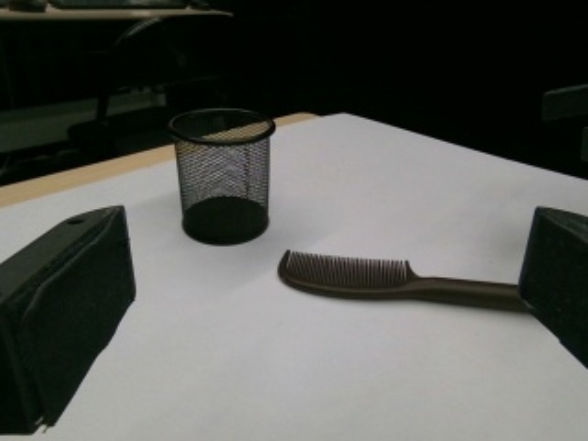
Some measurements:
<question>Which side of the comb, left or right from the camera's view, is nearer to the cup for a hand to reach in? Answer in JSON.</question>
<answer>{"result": "left"}</answer>
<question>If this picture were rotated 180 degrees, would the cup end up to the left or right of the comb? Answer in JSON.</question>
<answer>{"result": "right"}</answer>
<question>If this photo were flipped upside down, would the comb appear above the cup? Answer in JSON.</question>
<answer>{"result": "yes"}</answer>
